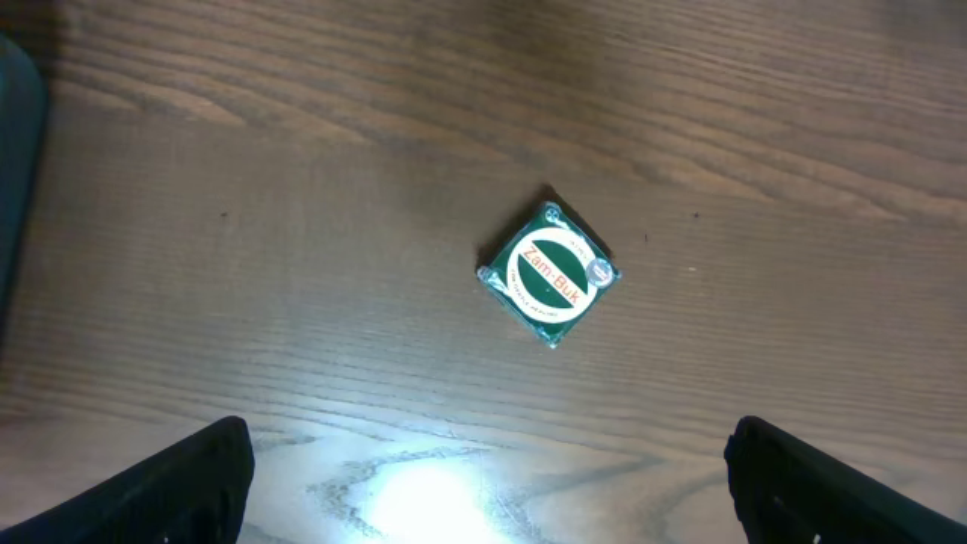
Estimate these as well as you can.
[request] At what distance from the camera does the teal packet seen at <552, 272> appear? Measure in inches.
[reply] The teal packet seen at <552, 272> sits about 11.4 inches away.
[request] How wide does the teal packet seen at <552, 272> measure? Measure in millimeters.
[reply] Roughly 63 millimeters.
